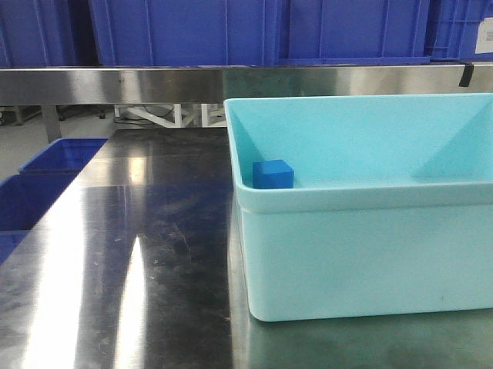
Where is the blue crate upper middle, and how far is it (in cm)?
(125, 33), 68.0 cm
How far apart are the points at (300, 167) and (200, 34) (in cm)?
37.8
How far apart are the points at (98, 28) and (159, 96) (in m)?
0.18
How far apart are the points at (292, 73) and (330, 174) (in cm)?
25.8
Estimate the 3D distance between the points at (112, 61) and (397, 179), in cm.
53.4
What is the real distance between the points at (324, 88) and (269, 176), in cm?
32.6
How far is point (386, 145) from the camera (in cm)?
45.0
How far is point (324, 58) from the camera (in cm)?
81.4
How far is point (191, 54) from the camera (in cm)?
69.8
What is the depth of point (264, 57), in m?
0.71
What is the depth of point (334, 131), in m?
0.44
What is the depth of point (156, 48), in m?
0.69
